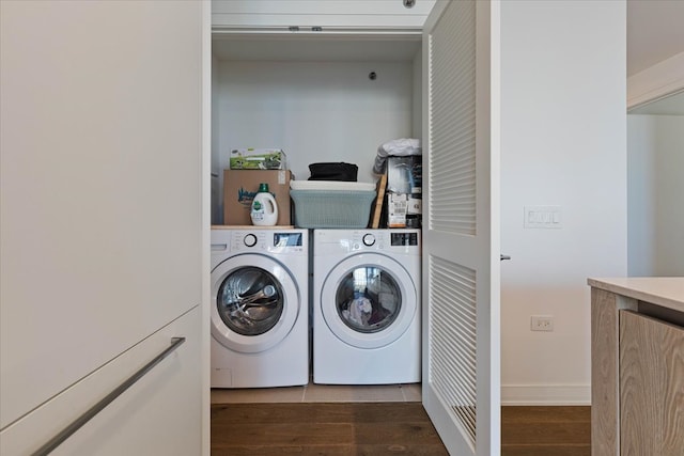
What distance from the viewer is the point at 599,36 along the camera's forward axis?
71.2 inches

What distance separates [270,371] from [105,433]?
4.54ft

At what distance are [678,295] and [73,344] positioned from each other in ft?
3.80

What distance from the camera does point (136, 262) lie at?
72 centimetres

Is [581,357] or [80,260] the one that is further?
[581,357]

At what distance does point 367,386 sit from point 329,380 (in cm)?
23

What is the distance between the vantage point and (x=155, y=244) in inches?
31.6

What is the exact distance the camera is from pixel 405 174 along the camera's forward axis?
82.3 inches

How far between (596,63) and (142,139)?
7.06 feet

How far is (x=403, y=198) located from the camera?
2.05 m

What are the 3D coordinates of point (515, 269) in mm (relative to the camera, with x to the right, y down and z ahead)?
(909, 218, 1828)

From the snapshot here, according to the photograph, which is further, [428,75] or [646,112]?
[646,112]

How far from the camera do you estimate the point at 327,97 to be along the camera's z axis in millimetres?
2691

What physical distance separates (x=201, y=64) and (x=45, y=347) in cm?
91

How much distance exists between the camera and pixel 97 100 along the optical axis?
23.8 inches

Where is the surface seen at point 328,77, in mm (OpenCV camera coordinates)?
(-103, -1157, 2680)

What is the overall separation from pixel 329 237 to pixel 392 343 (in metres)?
0.69

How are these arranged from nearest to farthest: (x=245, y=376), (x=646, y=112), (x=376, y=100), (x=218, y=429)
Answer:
1. (x=218, y=429)
2. (x=245, y=376)
3. (x=376, y=100)
4. (x=646, y=112)

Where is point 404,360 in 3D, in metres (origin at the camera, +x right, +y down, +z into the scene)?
(0.35, 0.75, 1.97)

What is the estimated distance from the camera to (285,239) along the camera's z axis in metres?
1.93

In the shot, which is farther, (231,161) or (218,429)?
(231,161)

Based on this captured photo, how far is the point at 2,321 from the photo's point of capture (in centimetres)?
45

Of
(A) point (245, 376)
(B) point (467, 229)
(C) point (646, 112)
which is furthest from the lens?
(C) point (646, 112)
